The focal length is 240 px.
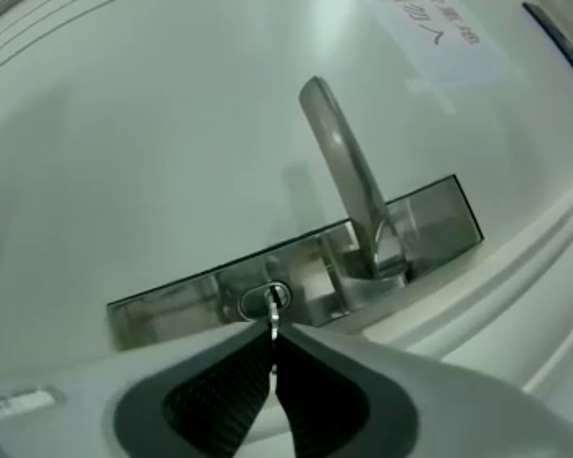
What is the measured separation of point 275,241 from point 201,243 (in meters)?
0.058

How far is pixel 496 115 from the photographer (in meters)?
0.229

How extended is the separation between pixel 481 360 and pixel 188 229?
0.797 feet

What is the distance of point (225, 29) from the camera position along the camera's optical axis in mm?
223

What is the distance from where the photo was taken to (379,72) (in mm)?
225

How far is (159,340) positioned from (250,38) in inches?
12.13

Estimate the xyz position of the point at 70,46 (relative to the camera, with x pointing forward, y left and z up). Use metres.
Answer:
(0.208, 0.299, 0.243)

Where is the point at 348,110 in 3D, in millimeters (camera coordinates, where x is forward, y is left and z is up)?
(214, -61, 112)

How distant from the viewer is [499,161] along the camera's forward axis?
21.8cm

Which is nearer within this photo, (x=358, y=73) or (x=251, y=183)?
(x=251, y=183)

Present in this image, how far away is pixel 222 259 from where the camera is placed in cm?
18.5

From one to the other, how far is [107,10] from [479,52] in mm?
557

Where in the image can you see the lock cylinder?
(254, 305)

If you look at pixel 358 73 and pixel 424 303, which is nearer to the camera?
pixel 424 303

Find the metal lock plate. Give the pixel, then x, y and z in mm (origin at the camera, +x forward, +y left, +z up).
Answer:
(444, 220), at (198, -140, 4)

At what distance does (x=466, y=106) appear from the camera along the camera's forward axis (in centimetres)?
22.7

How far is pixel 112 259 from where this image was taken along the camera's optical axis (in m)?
0.177

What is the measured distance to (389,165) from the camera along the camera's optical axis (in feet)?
0.679
